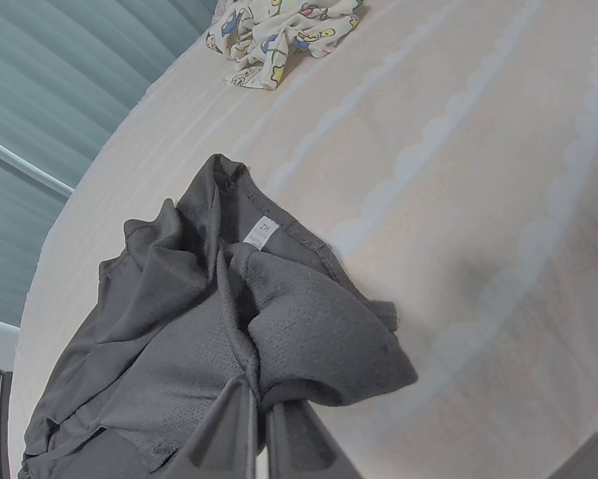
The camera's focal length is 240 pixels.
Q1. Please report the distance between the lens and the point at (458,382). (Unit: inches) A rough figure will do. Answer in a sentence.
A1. The distance between the lens and the point at (458,382) is 3 in.

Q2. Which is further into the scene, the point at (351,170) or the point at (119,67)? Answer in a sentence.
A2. Looking at the point at (351,170) and the point at (119,67), the one further back is the point at (119,67).

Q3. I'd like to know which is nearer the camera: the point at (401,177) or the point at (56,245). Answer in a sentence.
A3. Looking at the point at (401,177) and the point at (56,245), what sits nearer the lens is the point at (401,177).

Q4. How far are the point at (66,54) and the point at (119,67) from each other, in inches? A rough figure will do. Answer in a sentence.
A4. As the crow flies, the point at (66,54) to the point at (119,67) is 12 in.

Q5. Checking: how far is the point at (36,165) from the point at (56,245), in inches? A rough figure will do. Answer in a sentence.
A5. As the crow flies, the point at (36,165) to the point at (56,245) is 34 in.

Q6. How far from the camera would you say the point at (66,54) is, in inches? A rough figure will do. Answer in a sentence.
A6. The image puts the point at (66,54) at a depth of 29 in.

